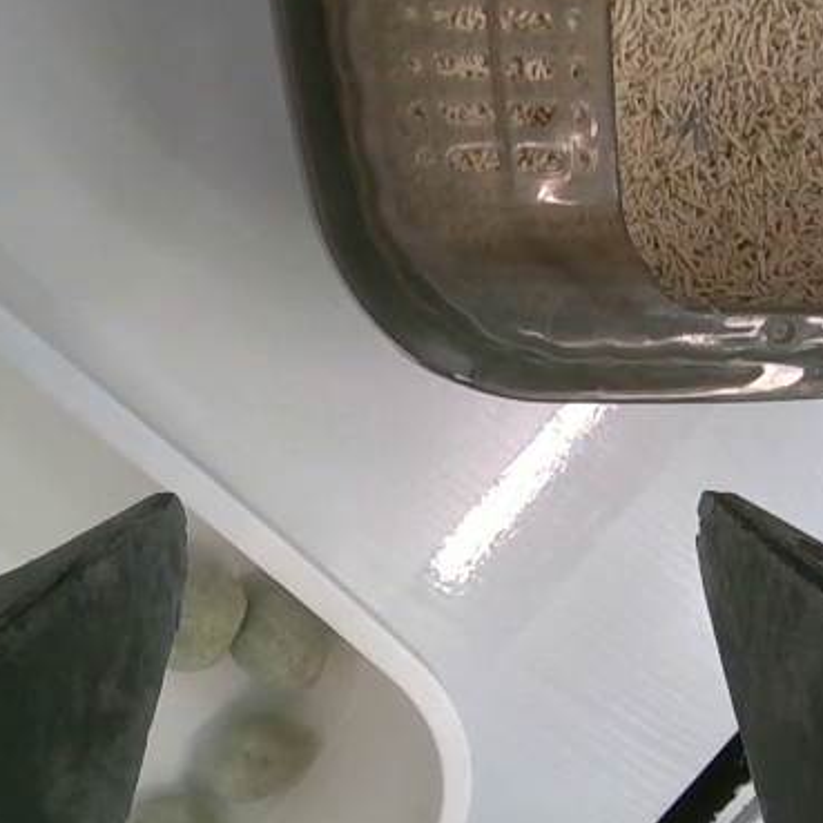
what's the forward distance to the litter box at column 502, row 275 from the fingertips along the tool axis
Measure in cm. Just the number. 6.5
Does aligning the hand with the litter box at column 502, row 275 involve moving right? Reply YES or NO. YES.
